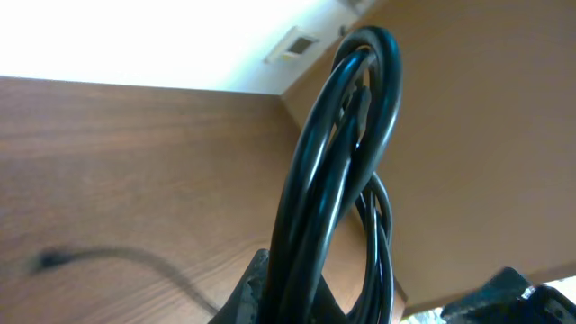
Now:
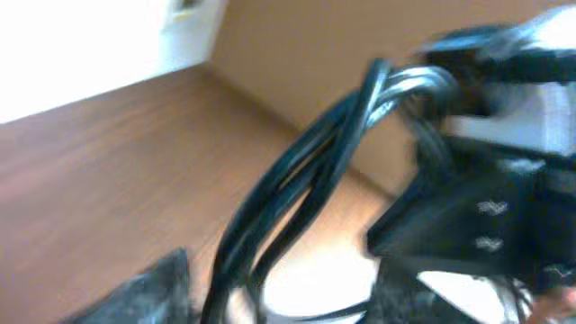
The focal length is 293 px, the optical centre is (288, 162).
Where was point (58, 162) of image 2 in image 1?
[144, 134]
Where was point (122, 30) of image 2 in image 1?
[236, 50]
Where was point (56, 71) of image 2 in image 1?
[175, 62]
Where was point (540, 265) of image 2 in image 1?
moved
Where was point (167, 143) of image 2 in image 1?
[227, 153]
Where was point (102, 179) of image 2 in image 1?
[170, 162]
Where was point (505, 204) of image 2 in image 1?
out of view
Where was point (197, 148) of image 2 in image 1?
[248, 168]
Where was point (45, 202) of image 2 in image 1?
[124, 163]
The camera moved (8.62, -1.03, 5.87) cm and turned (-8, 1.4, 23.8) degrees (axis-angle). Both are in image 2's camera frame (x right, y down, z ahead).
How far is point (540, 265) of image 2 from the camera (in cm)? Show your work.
Same point in image 1: it moved, so can't triangulate
Depth ~ 14.6 cm
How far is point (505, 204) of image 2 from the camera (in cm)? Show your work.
Same point in image 1: out of view, so can't triangulate
Depth ~ 14.4 cm
